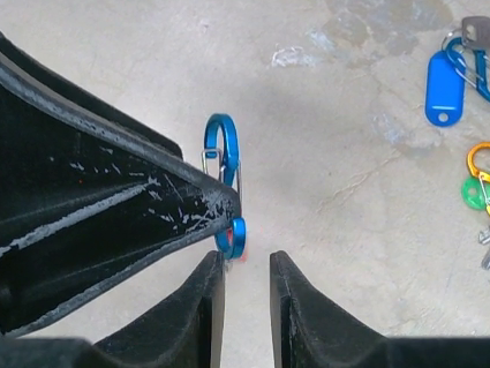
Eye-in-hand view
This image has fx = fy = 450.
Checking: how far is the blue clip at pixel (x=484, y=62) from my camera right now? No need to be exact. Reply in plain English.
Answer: The depth of the blue clip at pixel (x=484, y=62) is 27 centimetres.
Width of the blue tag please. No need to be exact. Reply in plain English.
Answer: The width of the blue tag is 2 centimetres.
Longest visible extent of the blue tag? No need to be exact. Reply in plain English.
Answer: The longest measurement of the blue tag is around 5 centimetres.
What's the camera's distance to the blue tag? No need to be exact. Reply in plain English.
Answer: Looking through the camera, the blue tag is about 28 centimetres away.
